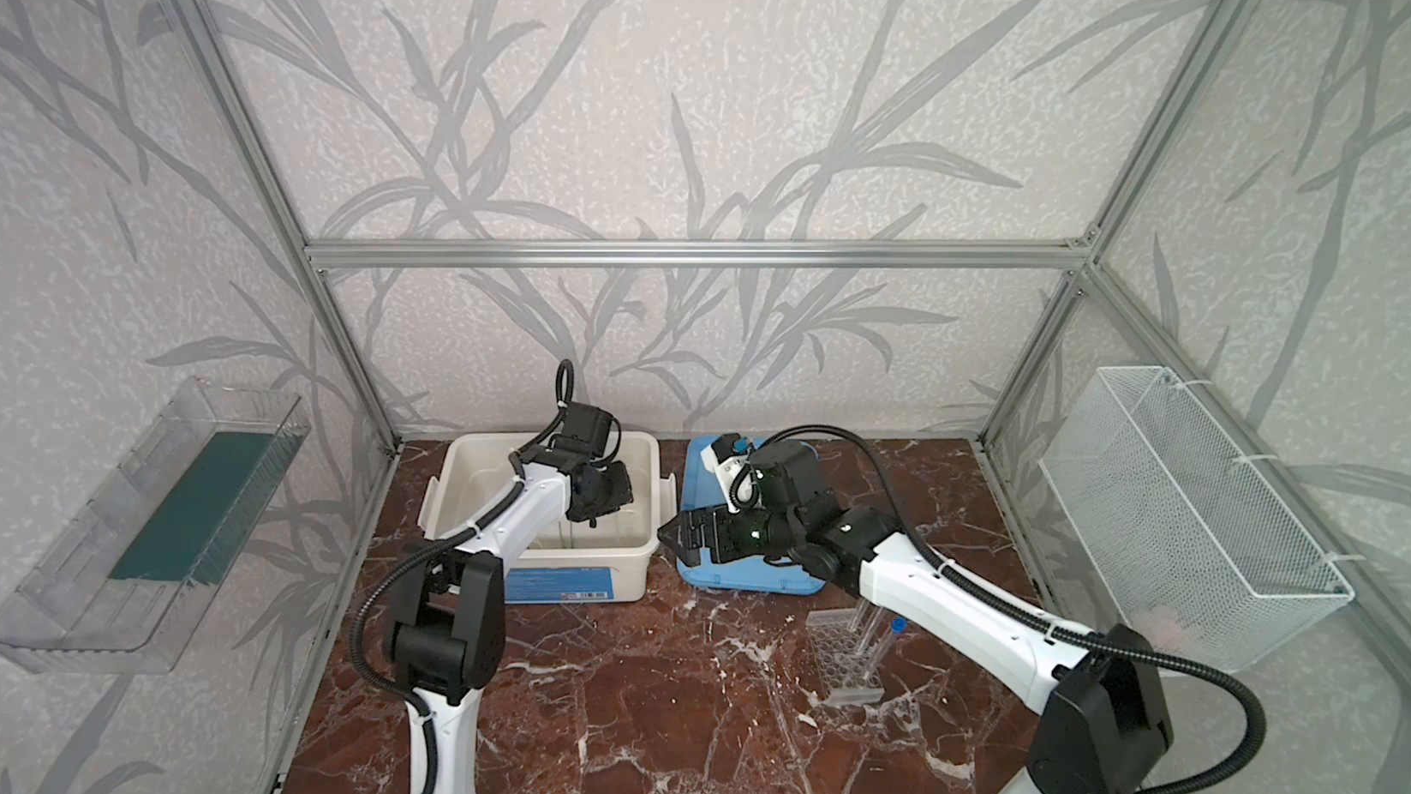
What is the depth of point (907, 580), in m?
0.547
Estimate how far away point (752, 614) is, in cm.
99.3
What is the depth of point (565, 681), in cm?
92.2
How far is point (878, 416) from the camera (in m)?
1.261
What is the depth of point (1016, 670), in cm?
48.3
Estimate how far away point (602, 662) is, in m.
0.942
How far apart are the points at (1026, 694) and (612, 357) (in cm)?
85.6
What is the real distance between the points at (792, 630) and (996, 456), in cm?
63.2
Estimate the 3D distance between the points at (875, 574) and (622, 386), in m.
0.734
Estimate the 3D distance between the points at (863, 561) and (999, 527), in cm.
67.5
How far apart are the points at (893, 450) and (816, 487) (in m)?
0.657
